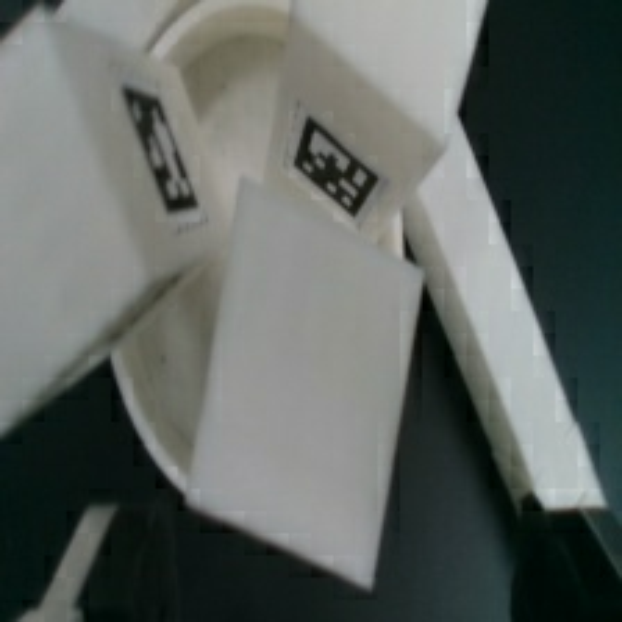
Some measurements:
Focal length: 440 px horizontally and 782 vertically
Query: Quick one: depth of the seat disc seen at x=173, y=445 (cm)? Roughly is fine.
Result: Approximately 15 centimetres.
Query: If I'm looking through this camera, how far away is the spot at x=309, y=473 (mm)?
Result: Its depth is about 83 millimetres.
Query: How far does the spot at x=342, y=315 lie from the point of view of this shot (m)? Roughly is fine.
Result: Looks like 0.08 metres.
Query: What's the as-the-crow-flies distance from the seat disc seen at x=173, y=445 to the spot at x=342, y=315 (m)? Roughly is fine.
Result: Roughly 0.09 metres.
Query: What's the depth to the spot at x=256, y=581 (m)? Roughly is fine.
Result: 0.18 metres or so.
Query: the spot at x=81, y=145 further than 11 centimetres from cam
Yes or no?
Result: no
